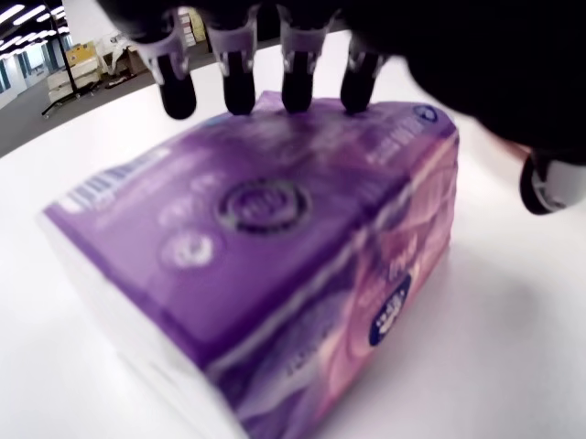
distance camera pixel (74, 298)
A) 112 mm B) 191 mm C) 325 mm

B) 191 mm

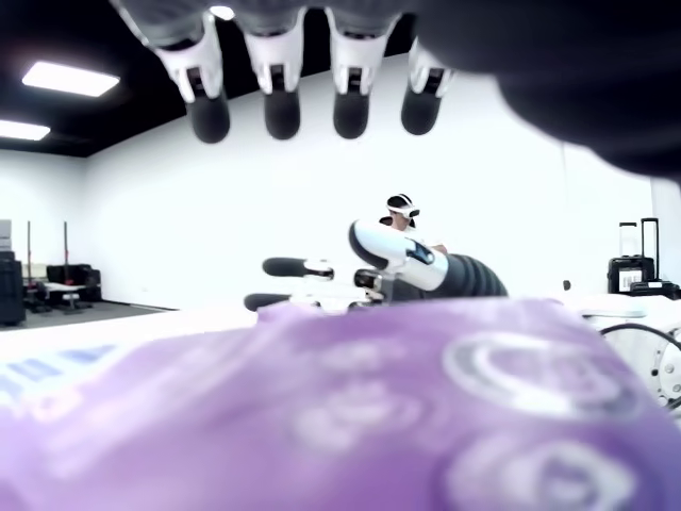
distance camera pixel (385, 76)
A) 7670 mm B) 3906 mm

B) 3906 mm

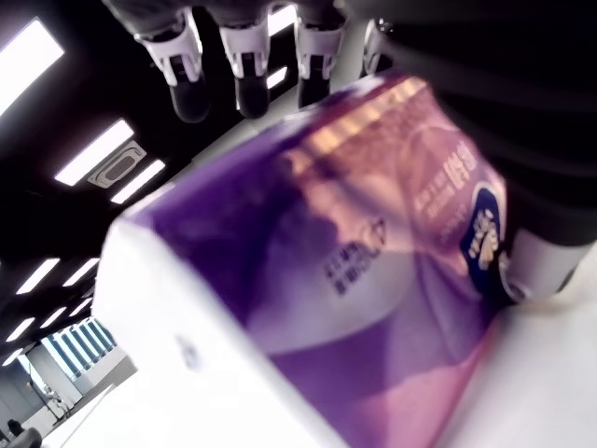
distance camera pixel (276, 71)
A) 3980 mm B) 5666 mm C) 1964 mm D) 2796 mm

B) 5666 mm

